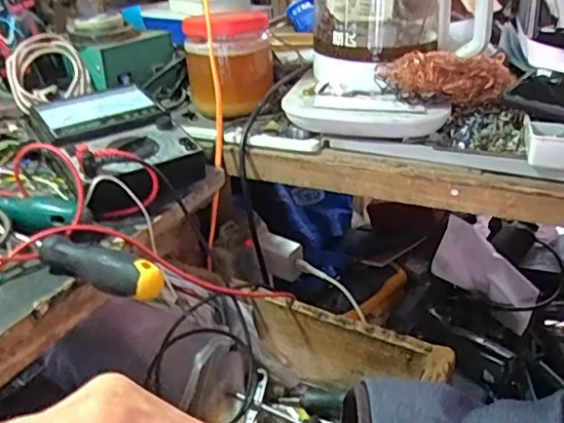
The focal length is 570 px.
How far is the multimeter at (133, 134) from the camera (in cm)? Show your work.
Opposite edges: (30, 117), (205, 172)
Actual span ≈ 17.1 cm
Apparent span = √((205 − 30)² + (172 − 117)²) = 183 px
Depth = focal length × actual span ÷ apparent span = 570 × 17.1 ÷ 183 = 53.3 cm
